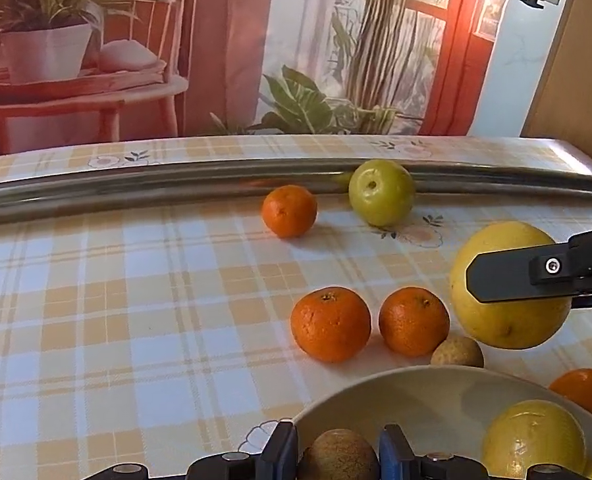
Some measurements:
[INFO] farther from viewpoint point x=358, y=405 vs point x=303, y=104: point x=303, y=104
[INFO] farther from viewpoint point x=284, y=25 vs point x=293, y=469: point x=284, y=25
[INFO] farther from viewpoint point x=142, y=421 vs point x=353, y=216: point x=353, y=216
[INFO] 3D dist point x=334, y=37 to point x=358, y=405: 0.652 m
